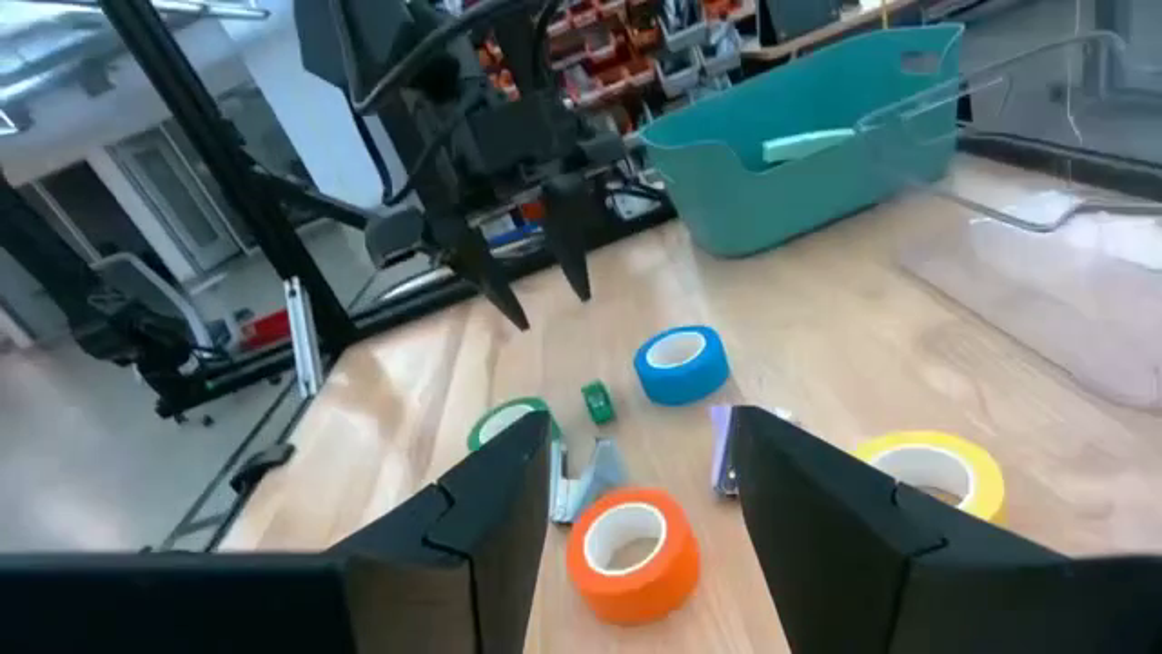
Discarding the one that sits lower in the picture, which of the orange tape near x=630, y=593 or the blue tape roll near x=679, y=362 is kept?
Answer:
The blue tape roll.
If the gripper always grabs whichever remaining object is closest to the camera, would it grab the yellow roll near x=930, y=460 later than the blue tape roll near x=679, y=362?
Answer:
No.
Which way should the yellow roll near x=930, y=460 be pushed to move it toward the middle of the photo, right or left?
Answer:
Left.
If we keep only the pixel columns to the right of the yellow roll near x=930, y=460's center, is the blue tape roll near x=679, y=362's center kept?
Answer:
No.
